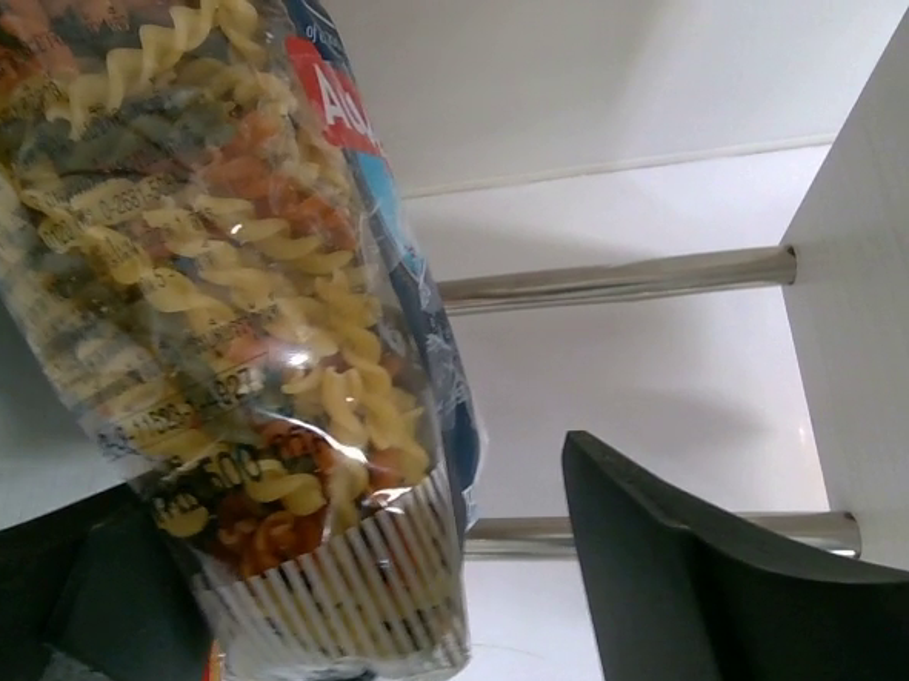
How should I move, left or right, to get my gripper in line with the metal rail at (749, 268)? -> right
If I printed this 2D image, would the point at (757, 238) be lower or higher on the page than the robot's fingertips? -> higher
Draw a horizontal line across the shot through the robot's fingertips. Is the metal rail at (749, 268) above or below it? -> above
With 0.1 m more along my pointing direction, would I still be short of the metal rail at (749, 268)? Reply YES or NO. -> YES
